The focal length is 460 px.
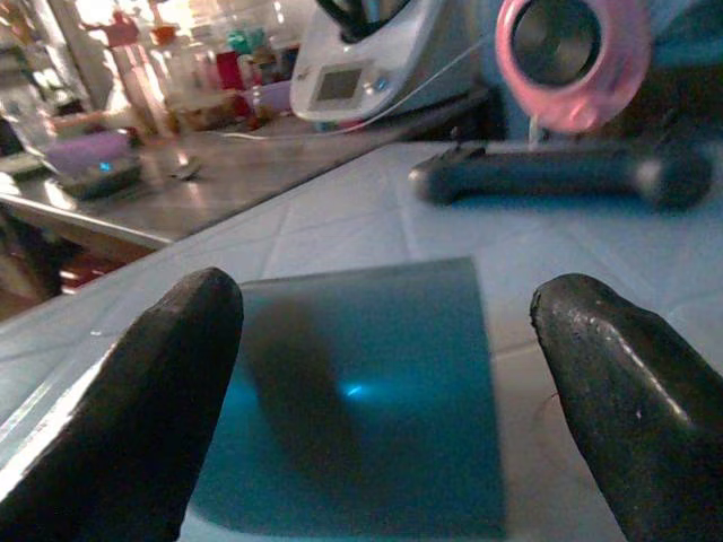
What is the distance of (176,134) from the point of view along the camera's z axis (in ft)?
3.654

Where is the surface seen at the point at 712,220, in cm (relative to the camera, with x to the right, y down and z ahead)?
(21.0, -2.5, 26.7)

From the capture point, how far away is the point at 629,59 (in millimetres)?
367

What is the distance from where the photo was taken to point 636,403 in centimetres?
6.5

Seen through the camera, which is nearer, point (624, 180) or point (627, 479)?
point (627, 479)

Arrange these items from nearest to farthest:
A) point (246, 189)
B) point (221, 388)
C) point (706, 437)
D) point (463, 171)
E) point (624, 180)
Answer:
point (706, 437) < point (221, 388) < point (624, 180) < point (463, 171) < point (246, 189)

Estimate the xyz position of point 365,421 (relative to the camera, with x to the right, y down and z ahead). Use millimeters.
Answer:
(2, 30, 87)

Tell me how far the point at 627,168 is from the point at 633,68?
0.148 m

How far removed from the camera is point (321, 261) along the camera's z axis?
0.341 metres

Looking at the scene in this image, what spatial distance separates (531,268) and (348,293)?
191 millimetres

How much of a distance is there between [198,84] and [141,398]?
1.143m

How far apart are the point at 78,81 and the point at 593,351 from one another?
4.199 ft

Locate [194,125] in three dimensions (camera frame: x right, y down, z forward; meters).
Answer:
(-0.382, -0.323, 1.077)

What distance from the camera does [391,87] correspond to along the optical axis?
65.1cm

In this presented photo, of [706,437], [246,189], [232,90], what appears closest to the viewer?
[706,437]

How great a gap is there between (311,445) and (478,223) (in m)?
0.277

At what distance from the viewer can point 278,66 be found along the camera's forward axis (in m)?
1.091

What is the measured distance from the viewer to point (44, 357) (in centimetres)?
29.3

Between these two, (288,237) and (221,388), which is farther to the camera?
(288,237)

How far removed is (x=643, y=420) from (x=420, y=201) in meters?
0.354

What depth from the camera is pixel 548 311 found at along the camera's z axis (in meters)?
0.090

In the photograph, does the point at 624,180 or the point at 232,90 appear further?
the point at 232,90

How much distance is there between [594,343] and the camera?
0.075 m
